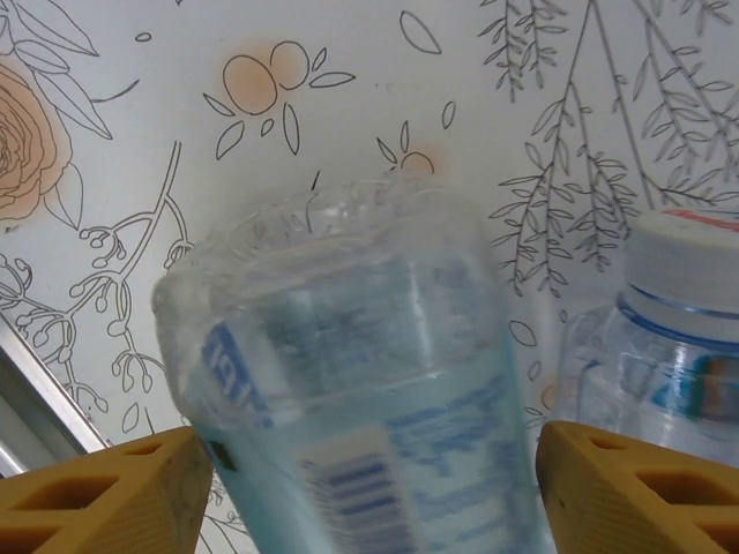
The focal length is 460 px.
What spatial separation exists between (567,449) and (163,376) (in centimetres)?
10.4

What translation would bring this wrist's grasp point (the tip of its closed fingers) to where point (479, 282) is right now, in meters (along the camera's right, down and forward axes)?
(0.028, -0.034, 0.024)

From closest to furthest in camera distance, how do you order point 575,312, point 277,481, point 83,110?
point 277,481
point 83,110
point 575,312

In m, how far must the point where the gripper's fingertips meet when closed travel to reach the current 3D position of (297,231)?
0.051

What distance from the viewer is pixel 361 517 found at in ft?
0.267

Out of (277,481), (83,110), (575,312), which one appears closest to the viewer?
(277,481)

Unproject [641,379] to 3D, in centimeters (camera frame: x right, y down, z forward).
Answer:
(8.1, 3.0, 13.2)

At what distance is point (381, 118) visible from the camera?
104mm

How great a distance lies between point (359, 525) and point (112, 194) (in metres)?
0.092

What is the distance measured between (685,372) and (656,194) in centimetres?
5.2

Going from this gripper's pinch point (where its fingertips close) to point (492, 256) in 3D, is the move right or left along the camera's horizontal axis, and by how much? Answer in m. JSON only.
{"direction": "right", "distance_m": 0.031}

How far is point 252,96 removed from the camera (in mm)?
102

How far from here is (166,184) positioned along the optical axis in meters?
0.108

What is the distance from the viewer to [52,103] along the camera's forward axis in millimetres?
101

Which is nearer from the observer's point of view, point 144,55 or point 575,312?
point 144,55

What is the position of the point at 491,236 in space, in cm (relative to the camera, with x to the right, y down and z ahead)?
(3.2, -1.0, 11.5)

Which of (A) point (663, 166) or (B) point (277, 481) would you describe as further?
(A) point (663, 166)

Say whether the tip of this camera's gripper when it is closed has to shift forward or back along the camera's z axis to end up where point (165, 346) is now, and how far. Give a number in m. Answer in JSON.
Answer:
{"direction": "forward", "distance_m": 0.026}

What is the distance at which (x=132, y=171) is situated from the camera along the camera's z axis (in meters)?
0.107

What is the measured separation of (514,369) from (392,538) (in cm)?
6.3

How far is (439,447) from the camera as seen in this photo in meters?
0.080

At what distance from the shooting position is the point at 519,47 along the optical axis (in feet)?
0.327

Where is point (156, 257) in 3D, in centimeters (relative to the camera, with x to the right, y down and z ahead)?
(-5.3, -0.5, 11.5)

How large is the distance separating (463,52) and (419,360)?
0.069 m

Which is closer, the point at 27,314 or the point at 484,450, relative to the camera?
the point at 484,450

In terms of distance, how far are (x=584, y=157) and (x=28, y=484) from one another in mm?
127

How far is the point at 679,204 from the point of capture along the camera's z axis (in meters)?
0.113
